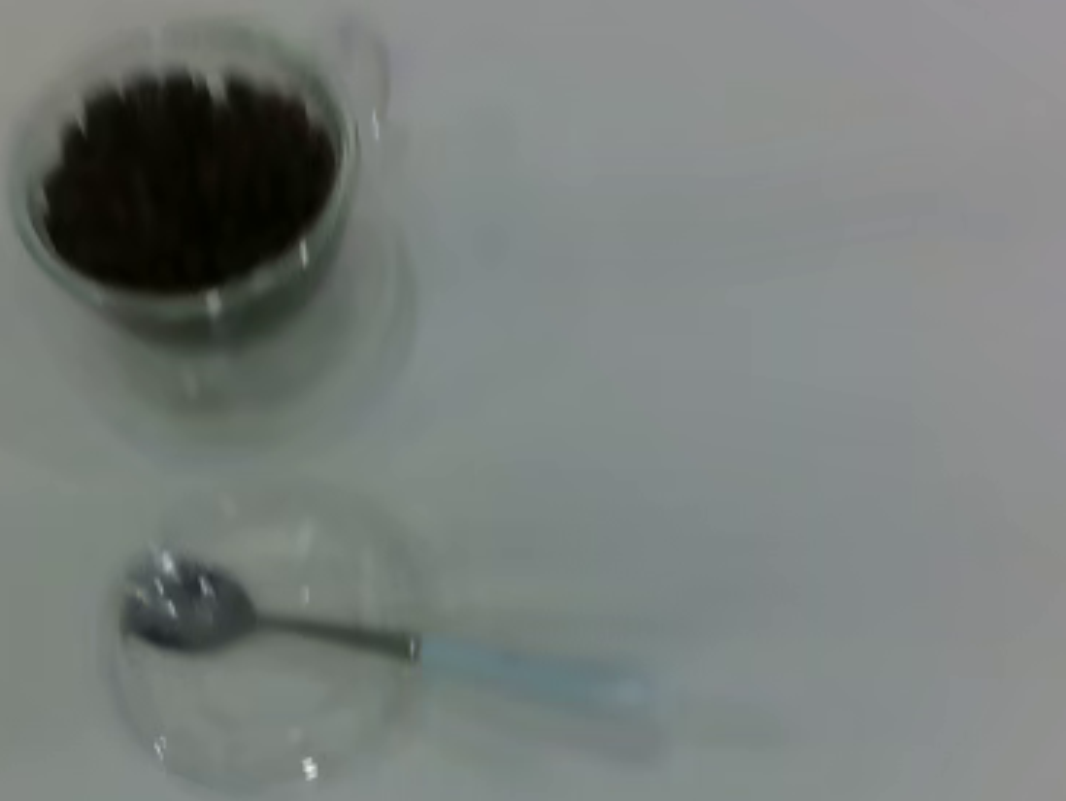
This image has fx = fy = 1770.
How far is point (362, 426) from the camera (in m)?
0.48
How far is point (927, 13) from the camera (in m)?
0.50
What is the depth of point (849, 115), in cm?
49.3
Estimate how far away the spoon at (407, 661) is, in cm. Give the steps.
Physical size ≈ 12.8 cm
Opposite edges: (122, 589), (596, 710)
Size in the image = √((596 − 122)² + (710 − 589)²) = 489 px
Depth = focal length × physical size ÷ size in the image = 1770 × 12.8 ÷ 489 = 46.3 cm
